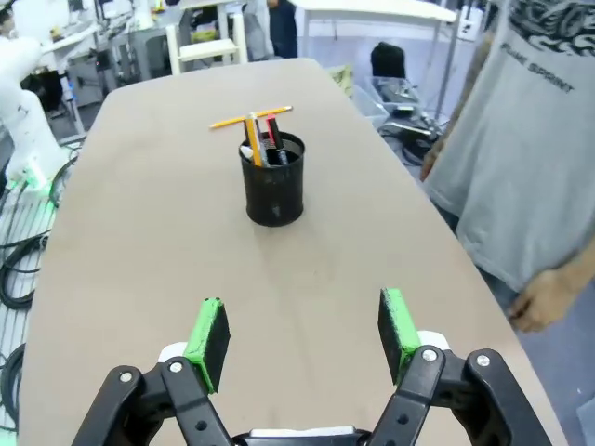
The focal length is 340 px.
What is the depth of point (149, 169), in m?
0.537
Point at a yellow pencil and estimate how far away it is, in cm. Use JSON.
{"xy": [290, 107], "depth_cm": 67.2}
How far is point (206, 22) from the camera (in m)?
3.715
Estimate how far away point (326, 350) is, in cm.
33.0
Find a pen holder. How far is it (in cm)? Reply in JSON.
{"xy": [273, 188], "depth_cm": 40.5}
